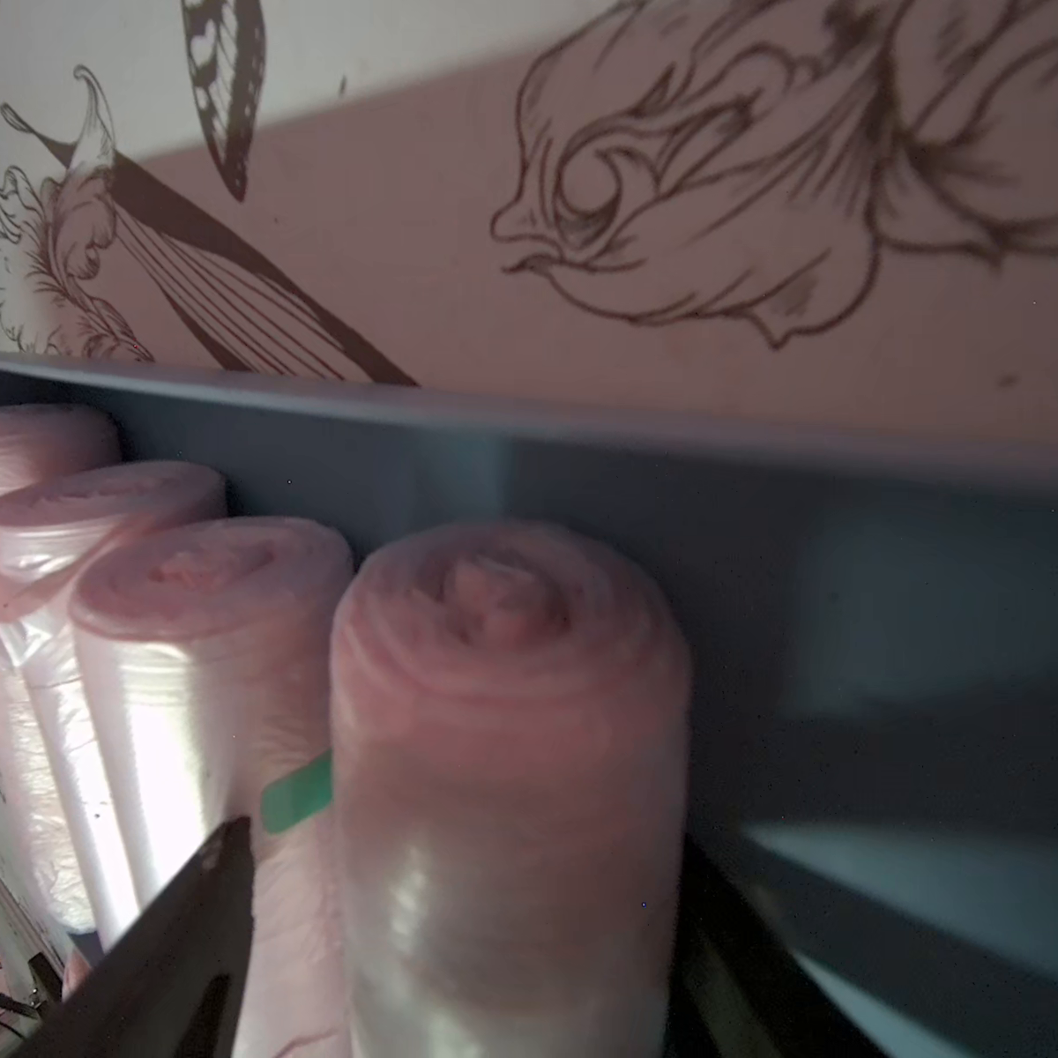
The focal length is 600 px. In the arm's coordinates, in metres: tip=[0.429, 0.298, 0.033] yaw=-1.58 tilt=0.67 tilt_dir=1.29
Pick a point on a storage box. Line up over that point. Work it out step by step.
Storage box: pixel (435, 458)
Where the gripper would land: (514, 782)
Error right in the image: about -0.017 m
Error up in the image: about 0.055 m
Image right, in the arm's axes = (cos(yaw), sin(yaw)) = (cos(-1.58), sin(-1.58)) = (-0.009, -1.000)
Image up, in the arm's axes = (-sin(yaw), cos(yaw)) = (1.000, -0.009)
Move = error right * image right + error up * image up = -0.017 * (-0.009, -1.000) + 0.055 * (1.000, -0.009) = (0.055, 0.017) m
New position = tip + move = (0.429, 0.298) + (0.055, 0.017) = (0.484, 0.315) m
Length of the move = sqrt(0.055^2 + 0.017^2) = 0.058 m
Lined up already (within 0.02 m)? 0.058 >= 0.02, so no
